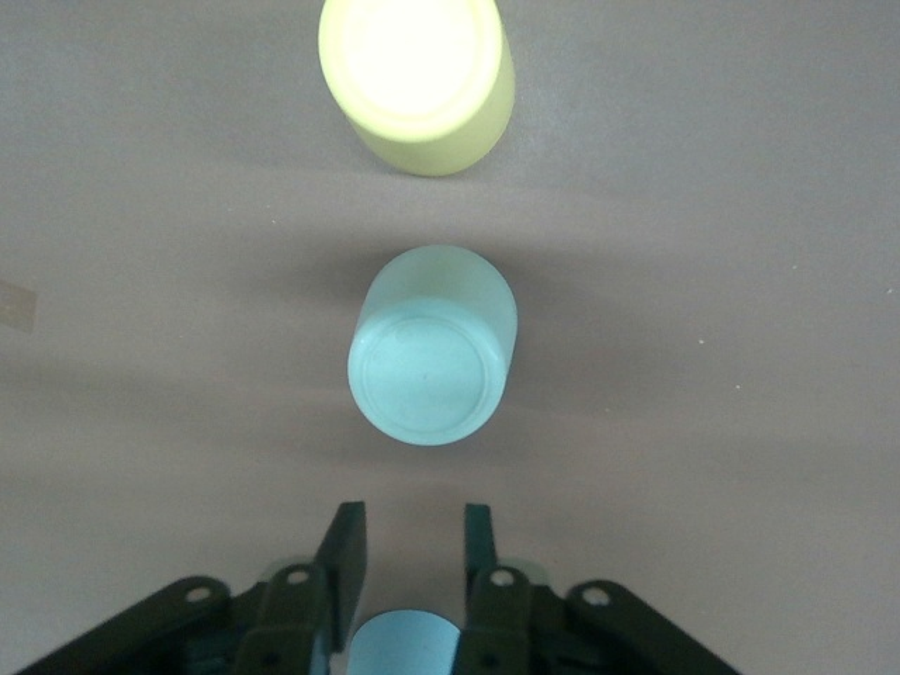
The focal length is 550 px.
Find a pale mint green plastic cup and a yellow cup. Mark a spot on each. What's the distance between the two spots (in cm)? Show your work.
Pale mint green plastic cup: at (429, 359), depth ≈ 19.1 cm
Yellow cup: at (419, 76), depth ≈ 16.5 cm
Difference across the image ≈ 8.7 cm
Depth difference = 19.1 − 16.5 = 2.6 cm
Straight-line distance = √(difference across the image² + depth difference²) = √(8.7² + 2.6²) = 9.1 cm
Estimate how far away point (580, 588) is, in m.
0.11
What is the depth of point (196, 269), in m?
0.27
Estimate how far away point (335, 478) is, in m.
0.30
